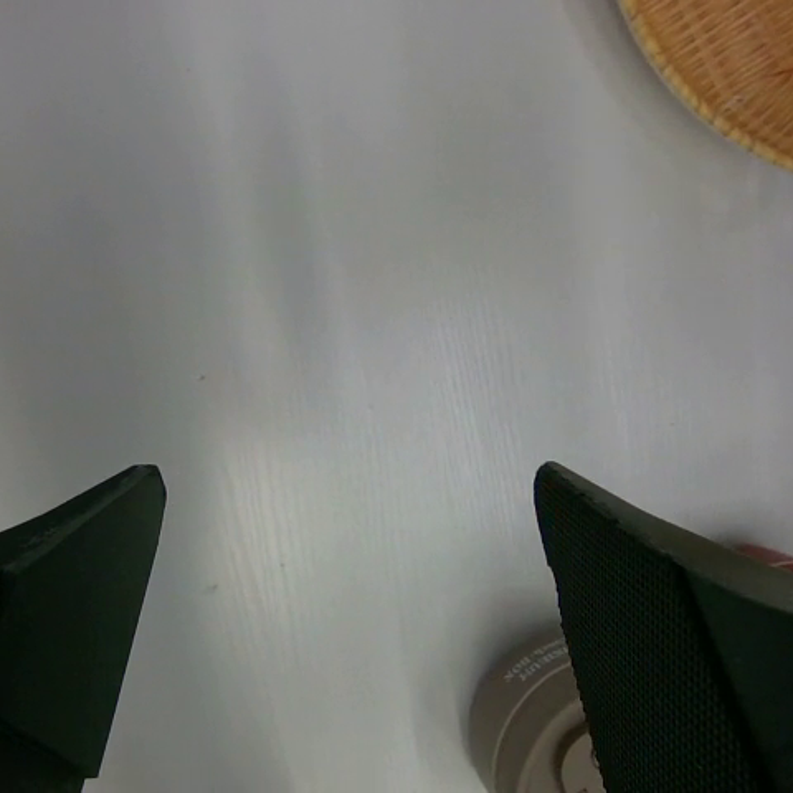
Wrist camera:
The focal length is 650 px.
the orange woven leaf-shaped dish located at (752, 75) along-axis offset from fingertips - 0.28 m
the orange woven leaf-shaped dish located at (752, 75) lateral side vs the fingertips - Right
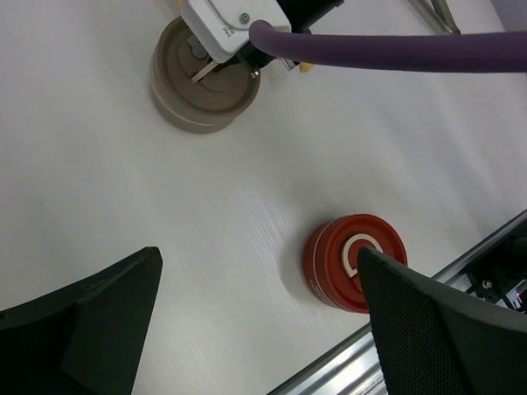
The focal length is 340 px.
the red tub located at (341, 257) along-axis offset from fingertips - 0.13 m
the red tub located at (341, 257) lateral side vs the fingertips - Right
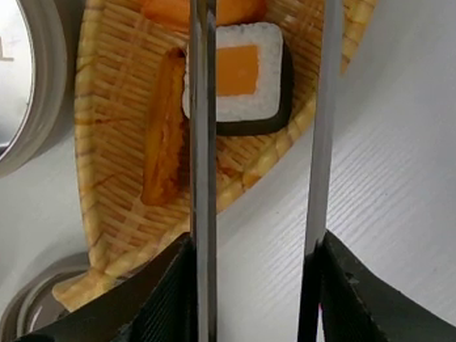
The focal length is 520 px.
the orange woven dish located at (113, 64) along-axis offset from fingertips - 0.10 m
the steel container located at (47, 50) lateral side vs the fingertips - Left
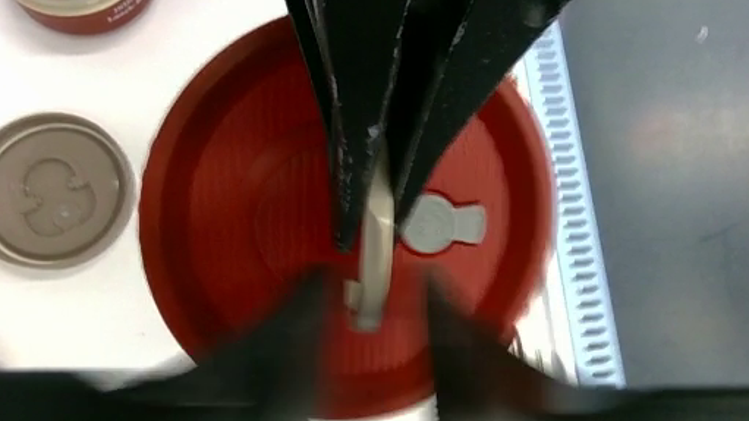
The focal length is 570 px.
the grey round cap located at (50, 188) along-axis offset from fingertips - 0.20 m
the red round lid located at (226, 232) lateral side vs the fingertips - Left
